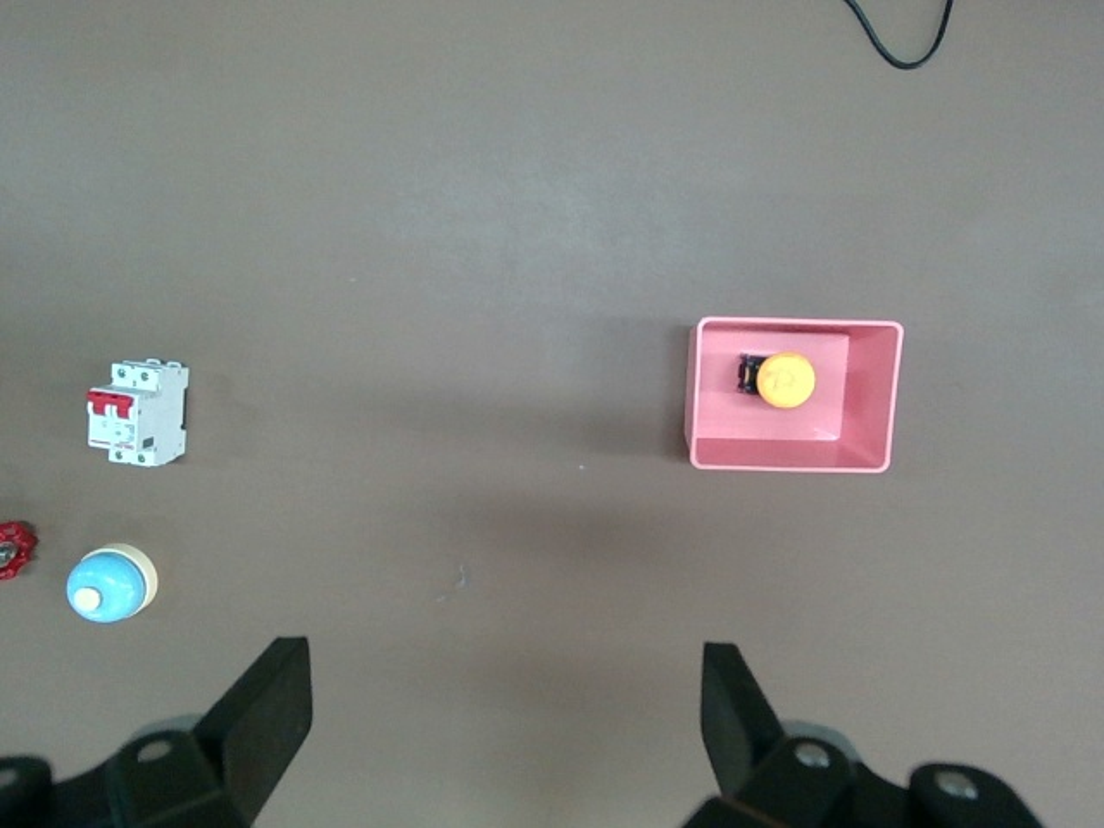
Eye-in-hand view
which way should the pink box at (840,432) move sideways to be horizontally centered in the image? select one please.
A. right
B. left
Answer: B
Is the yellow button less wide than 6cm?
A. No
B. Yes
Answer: B
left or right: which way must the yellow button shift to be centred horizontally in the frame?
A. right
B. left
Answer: B
